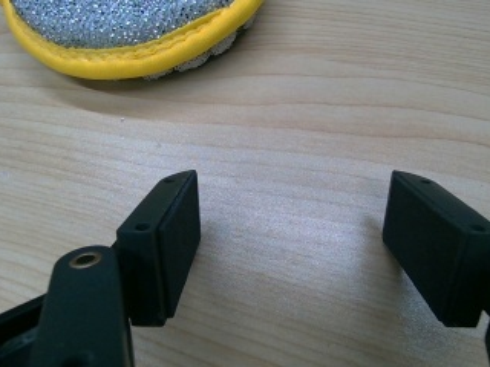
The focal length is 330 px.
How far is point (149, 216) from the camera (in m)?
0.07
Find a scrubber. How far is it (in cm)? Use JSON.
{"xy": [104, 40], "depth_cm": 11.9}
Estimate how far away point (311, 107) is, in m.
0.13
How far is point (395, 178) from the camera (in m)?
0.09
